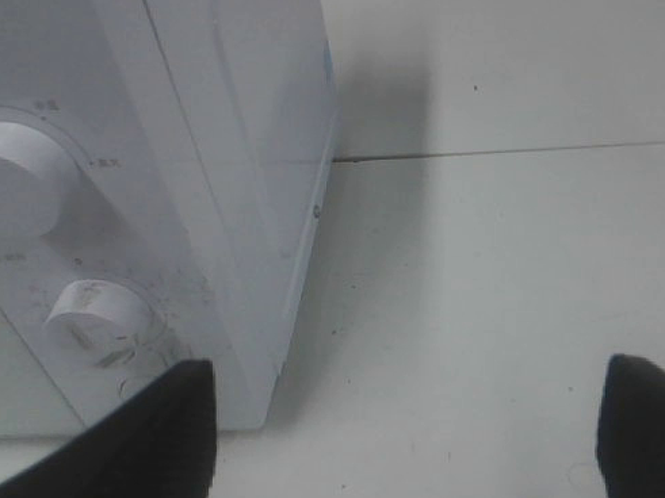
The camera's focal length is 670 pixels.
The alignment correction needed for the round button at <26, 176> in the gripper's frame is 4.7 inches to the left and 0.4 inches up.
